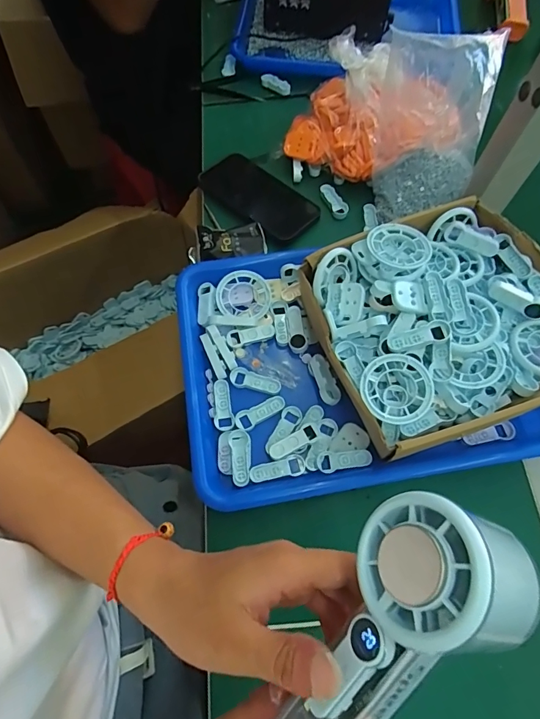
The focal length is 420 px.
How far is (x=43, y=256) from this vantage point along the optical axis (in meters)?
0.706

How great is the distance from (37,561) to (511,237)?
460 millimetres

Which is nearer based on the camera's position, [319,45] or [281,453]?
[281,453]

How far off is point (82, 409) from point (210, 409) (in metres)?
0.282

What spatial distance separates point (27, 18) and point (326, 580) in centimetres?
127.5

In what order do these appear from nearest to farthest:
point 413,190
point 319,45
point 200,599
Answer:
point 200,599 → point 413,190 → point 319,45

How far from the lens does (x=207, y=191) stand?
1.711ft

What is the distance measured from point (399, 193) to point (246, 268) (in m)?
0.203

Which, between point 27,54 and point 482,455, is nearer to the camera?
point 482,455

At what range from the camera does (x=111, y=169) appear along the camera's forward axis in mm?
1277

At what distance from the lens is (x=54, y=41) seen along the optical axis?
98.7cm

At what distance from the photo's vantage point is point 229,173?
0.527 metres

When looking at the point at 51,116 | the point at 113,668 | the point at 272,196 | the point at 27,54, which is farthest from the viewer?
the point at 51,116

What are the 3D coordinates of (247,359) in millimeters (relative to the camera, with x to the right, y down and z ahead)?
(-23, 0, 423)

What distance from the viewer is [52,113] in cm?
109.8

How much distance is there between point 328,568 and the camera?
211 millimetres

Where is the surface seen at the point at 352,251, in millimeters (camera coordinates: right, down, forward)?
(76, -100, 384)

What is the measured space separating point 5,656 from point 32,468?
0.109 m

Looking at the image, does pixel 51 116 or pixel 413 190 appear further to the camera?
pixel 51 116

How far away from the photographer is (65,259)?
2.339 feet

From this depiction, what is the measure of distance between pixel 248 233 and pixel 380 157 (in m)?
0.179

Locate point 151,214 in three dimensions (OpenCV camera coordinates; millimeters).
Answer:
(-216, -265, 760)

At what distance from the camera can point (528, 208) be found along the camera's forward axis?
2.202ft
